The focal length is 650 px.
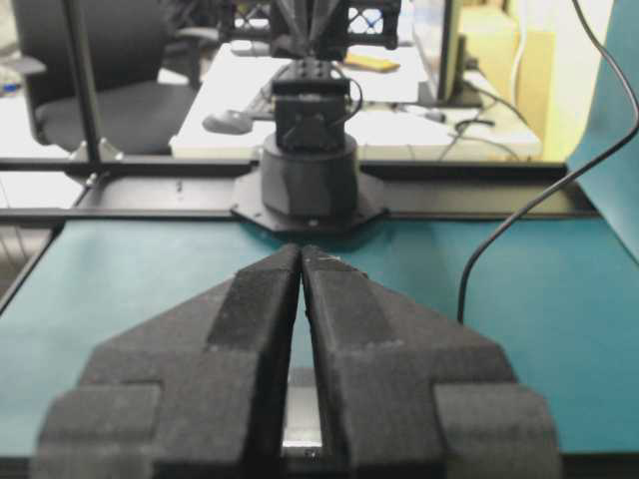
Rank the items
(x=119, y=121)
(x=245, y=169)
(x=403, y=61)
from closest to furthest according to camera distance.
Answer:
(x=245, y=169) < (x=403, y=61) < (x=119, y=121)

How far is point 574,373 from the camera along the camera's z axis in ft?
1.779

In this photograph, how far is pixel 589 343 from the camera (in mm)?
578

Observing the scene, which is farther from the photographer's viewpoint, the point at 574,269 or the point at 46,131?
the point at 46,131

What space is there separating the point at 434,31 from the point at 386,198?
0.566m

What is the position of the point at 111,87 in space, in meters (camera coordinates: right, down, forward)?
(-0.597, -0.464, 1.891)

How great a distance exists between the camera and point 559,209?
80.9 cm

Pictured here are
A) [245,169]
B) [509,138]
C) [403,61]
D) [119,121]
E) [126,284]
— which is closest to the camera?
[126,284]

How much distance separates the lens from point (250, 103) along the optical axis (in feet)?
3.865

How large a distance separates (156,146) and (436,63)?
71.8 cm

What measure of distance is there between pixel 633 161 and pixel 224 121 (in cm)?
63.1

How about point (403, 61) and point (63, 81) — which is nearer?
point (403, 61)

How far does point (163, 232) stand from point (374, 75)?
0.781 m

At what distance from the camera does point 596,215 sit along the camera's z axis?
2.624 ft

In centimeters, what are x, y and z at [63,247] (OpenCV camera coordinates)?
(-26.9, 0.2, 69.1)

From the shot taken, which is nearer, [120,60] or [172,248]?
[172,248]

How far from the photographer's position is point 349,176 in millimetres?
697

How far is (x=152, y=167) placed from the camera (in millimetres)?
864

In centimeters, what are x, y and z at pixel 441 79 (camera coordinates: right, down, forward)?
(23.3, -30.9, 119.9)

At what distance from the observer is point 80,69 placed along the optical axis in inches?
32.16

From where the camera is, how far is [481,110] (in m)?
1.194

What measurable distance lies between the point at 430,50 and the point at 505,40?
56.7 centimetres
